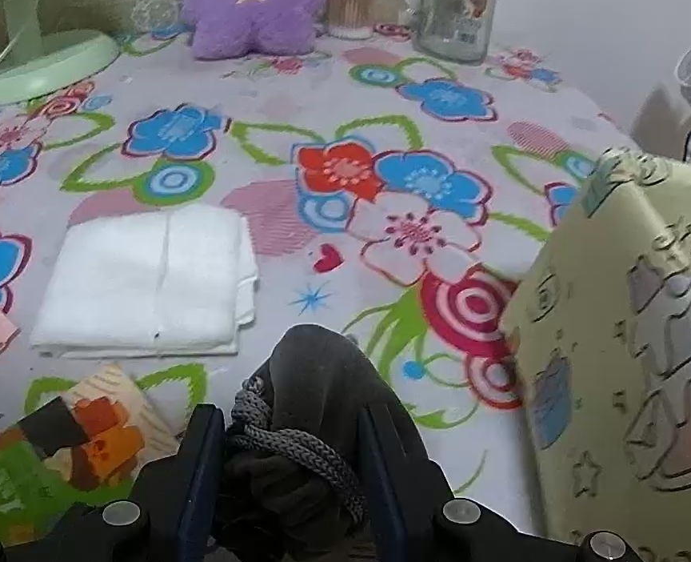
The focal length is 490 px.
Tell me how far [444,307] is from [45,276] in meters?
0.191

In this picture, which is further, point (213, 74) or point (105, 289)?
point (213, 74)

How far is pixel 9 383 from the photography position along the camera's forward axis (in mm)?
165

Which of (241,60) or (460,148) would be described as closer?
(460,148)

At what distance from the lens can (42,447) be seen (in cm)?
12.3

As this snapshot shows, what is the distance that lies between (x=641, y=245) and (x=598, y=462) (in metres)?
0.058

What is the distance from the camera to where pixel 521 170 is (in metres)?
0.310

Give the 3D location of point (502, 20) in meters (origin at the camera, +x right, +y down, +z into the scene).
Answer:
(0.216, -0.342, 0.565)

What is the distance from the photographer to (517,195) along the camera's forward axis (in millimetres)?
287

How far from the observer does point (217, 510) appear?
0.341 feet

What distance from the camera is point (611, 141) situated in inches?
14.69

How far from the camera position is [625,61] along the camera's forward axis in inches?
24.28

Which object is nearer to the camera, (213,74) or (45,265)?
(45,265)

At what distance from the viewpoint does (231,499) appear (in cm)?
10.5

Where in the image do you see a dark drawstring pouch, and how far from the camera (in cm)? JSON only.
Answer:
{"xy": [309, 411], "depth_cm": 11.5}

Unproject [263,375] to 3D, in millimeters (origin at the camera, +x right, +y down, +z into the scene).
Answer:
(-21, 25, 126)

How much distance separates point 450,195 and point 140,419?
0.685 ft

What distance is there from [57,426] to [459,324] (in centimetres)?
16.2
